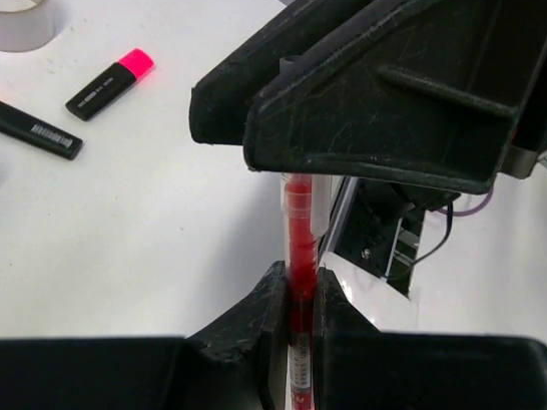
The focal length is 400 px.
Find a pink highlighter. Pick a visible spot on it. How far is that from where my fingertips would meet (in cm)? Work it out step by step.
Where the fingertips would meet: at (303, 274), depth ≈ 14.9 cm
Pink highlighter: at (108, 82), depth ≈ 40.0 cm
Forward = object depth - fingertip depth = 40.0 - 14.9 = 25.1 cm
Right of the fingertips ≈ -21.0 cm
Down from the fingertips ≈ -16.8 cm
Straight-line distance = √(forward² + right² + down²) = √(25.1² + (-21.0)² + (-16.8)²) = 36.8 cm
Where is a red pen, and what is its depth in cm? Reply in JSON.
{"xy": [300, 227], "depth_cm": 11.2}
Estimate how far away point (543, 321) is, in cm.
59.0
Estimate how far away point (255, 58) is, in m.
0.088
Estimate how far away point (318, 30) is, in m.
0.095
